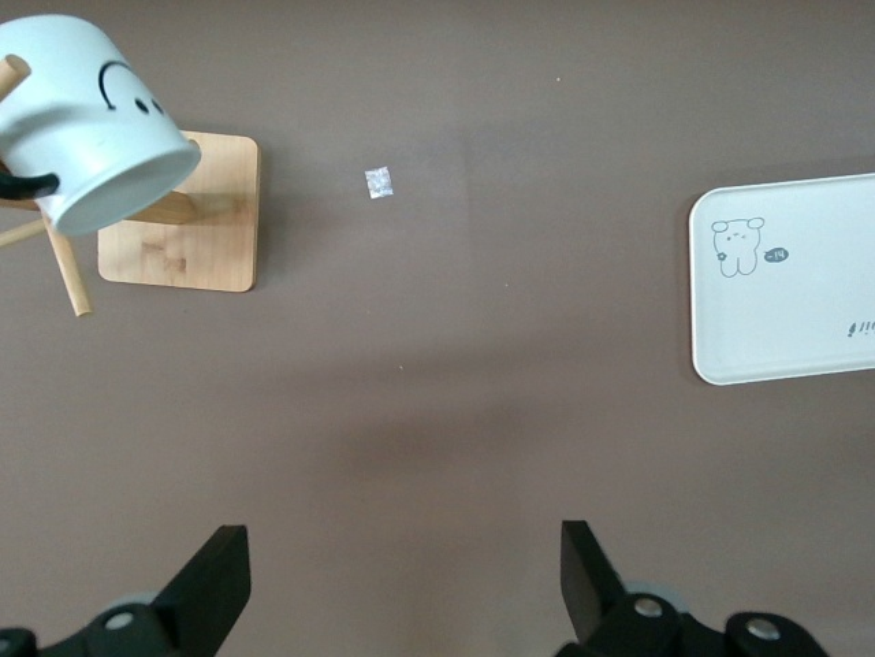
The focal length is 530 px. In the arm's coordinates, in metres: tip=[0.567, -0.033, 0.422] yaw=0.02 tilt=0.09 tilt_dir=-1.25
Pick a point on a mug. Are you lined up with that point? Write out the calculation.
Mug: at (92, 149)
Where the gripper would land: (422, 325)
Gap right in the picture ≈ -0.165 m
Gap up in the picture ≈ 0.140 m
Picture right, in the arm's axes = (cos(yaw), sin(yaw)) = (cos(0.02), sin(0.02)) = (1.000, 0.020)
Picture up, in the arm's axes = (-sin(yaw), cos(yaw)) = (-0.020, 1.000)
Move = gap right * picture right + gap up * picture up = -0.165 * (1.000, 0.020) + 0.140 * (-0.020, 1.000) = (-0.168, 0.137) m
Target = tip + move = (0.567, -0.033) + (-0.168, 0.137) = (0.399, 0.104) m
Length of the move = sqrt((-0.168)^2 + 0.137^2) = 0.217 m
Lined up (within 0.02 m)? 0.217 >= 0.02, so no
